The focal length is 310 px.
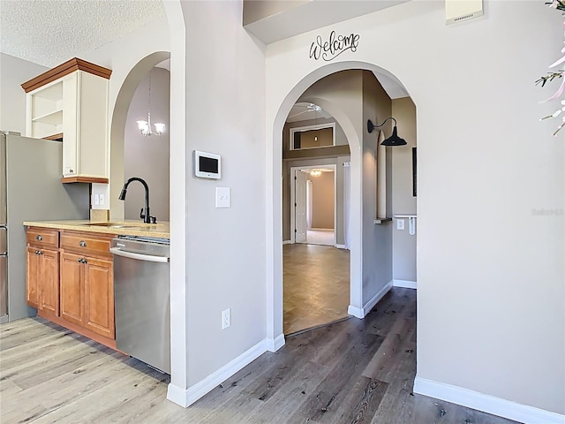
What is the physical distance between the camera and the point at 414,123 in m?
4.07

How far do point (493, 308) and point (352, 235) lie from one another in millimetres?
1610

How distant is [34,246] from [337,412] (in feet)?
9.82

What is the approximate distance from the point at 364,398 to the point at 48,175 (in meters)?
3.43

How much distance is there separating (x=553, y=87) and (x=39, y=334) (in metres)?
3.92

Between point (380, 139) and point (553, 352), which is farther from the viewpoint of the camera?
point (380, 139)

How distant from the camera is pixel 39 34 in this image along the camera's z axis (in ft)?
9.54

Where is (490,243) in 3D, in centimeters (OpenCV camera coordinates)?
(110, 17, 165)

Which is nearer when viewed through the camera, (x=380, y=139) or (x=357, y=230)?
(x=357, y=230)

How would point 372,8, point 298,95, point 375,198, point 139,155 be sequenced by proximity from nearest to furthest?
point 372,8 < point 298,95 < point 375,198 < point 139,155

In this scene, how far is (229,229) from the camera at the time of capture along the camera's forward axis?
2043 millimetres

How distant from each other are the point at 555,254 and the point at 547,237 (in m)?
0.09

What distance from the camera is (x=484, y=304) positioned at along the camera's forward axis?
1671mm

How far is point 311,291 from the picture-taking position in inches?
159

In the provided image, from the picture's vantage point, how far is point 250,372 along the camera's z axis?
2.07m

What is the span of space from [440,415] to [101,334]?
2.24 metres

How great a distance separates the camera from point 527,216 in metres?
1.56

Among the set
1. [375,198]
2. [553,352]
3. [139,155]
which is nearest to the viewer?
[553,352]

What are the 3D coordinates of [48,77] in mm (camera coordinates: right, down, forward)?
(-2354, -1352, 3123)

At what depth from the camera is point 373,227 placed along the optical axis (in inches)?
139

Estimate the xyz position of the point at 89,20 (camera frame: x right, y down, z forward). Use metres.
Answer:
(-1.67, -1.65, 2.69)

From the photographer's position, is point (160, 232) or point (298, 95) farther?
point (298, 95)

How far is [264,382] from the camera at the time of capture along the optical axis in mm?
1950
